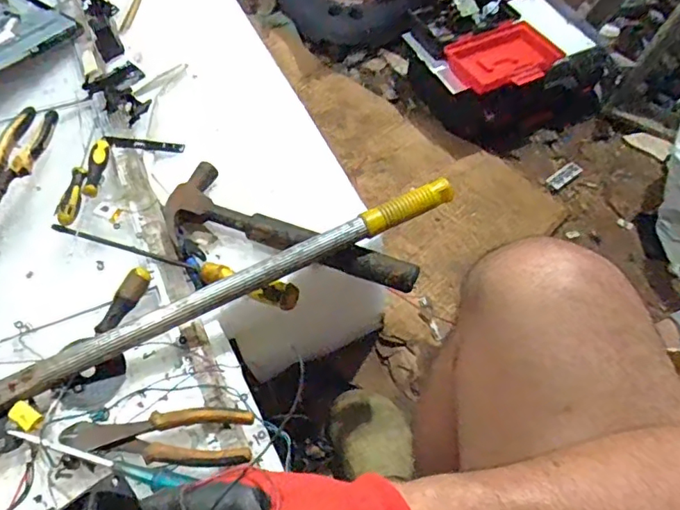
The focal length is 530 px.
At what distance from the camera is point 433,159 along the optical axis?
3.650ft

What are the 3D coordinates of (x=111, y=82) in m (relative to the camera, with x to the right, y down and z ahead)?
(-0.333, -0.250, 0.742)

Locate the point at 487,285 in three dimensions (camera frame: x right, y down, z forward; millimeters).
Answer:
(108, 23, 406)

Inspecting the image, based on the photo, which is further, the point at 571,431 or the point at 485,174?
the point at 485,174

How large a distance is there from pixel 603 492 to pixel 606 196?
962mm

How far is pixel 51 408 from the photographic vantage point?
1.563ft

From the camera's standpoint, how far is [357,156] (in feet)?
3.688

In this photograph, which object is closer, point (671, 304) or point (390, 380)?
point (390, 380)

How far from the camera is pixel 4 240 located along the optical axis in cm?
57.9

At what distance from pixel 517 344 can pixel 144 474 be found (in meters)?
0.327

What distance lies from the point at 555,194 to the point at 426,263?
1.215 ft

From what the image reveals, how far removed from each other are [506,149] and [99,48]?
2.704ft

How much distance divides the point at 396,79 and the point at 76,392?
104.1cm

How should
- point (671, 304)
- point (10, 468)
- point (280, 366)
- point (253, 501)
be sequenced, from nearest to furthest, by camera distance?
point (253, 501) < point (10, 468) < point (280, 366) < point (671, 304)

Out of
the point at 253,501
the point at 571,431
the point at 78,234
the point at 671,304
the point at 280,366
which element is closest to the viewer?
the point at 253,501

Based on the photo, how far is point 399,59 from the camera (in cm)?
129.6

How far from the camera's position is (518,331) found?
0.380 metres

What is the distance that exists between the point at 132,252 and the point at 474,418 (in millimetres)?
406

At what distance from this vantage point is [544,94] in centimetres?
112.6

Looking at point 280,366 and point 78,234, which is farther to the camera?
point 280,366

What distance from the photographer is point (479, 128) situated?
112.2 cm

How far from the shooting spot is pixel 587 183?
45.28 inches

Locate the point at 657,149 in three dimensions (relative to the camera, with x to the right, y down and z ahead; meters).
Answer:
(0.665, -0.224, 1.193)
